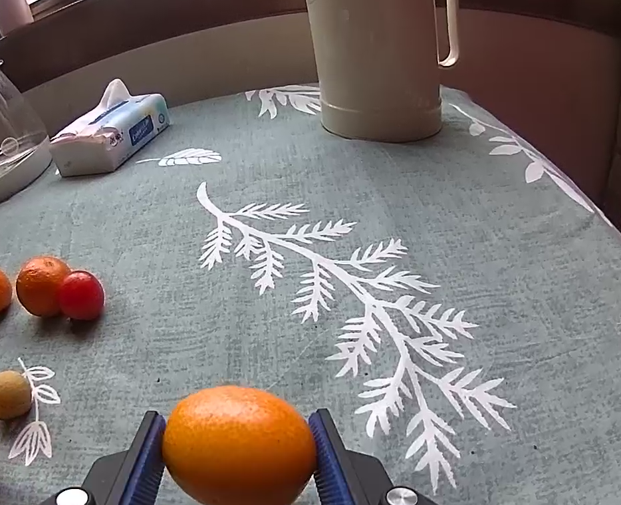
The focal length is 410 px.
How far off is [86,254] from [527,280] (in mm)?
290

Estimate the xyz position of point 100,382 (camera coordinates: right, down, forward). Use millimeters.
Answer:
(-101, 61, 171)

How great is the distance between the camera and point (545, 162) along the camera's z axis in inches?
12.04

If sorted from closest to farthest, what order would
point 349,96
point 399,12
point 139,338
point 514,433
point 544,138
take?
point 514,433 → point 139,338 → point 399,12 → point 349,96 → point 544,138

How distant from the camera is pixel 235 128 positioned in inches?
17.23

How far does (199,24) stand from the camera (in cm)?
54.4

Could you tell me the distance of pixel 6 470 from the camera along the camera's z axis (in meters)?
0.132

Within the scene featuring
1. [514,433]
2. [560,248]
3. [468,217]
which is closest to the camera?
[514,433]

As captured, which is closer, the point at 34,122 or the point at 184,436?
the point at 184,436

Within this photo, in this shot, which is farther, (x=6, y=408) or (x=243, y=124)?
(x=243, y=124)

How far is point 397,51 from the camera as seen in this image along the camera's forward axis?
1.079 feet

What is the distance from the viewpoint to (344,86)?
0.361m

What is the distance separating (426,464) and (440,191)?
198 millimetres

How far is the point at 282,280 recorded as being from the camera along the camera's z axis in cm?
22.0

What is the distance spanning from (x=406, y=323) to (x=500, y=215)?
4.76 inches

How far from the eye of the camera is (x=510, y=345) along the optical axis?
17.1cm

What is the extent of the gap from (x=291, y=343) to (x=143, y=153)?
33.2 cm

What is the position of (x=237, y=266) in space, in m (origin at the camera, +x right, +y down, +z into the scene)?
(-0.042, 0.008, 0.231)

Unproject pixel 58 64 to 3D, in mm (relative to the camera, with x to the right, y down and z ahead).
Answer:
(-395, -335, 539)

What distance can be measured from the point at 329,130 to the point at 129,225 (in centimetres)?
21.8

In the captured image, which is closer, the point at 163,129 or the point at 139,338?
the point at 139,338

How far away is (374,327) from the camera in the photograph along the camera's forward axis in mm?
189

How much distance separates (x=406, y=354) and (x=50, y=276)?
20.3 centimetres
